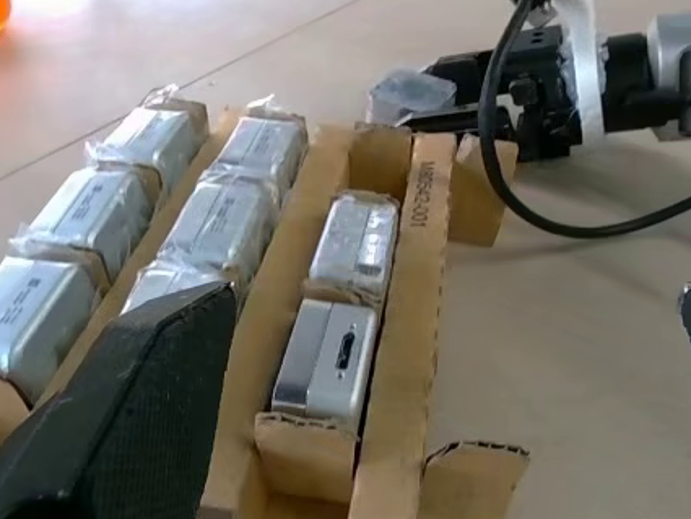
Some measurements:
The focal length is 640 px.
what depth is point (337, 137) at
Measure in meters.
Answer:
approx. 0.274 m
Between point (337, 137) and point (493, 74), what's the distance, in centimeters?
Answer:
approx. 7.0 cm
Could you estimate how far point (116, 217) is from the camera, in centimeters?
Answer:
approx. 22.3 cm
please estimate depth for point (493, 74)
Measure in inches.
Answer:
approx. 9.7 in
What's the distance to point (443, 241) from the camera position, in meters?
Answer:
approx. 0.226 m
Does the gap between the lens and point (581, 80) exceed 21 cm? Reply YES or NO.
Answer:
YES
